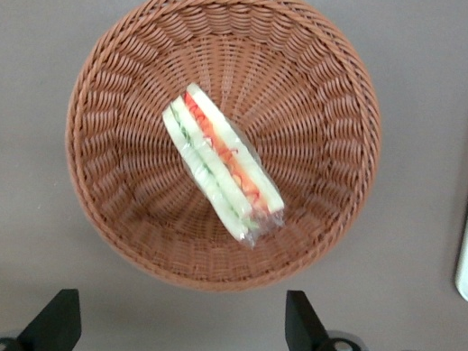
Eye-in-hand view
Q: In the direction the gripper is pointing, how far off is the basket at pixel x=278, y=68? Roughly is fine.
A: 20 cm
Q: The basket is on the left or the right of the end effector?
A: Right
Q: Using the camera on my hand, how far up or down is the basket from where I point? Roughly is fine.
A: 13 cm up
